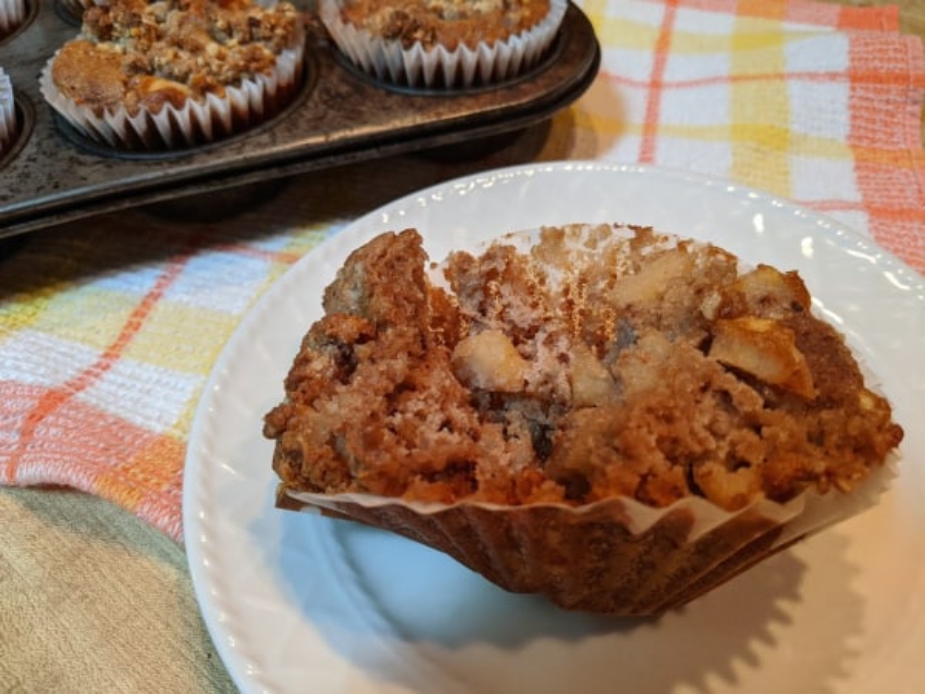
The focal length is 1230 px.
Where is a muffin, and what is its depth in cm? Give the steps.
Position in the image: (578, 411)
Edges: (287, 387), (902, 434)
Size in pixels = √((902 − 287)² + (434 − 387)²) = 617 px
Physical size ≈ 8.2 cm
Distance from the camera = focal length × physical size ÷ size in pixels = 1230 × 8.2 ÷ 617 = 16.3 cm
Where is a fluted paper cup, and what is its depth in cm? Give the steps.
Position in the image: (606, 539)
Edges: (278, 501), (874, 501)
Size in pixels = 874 − 278 = 596 px
Physical size ≈ 7.9 cm
Distance from the camera = focal length × physical size ÷ size in pixels = 1230 × 7.9 ÷ 596 = 16.3 cm
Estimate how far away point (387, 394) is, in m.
0.166
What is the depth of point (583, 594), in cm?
17.1
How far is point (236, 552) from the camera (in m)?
0.184
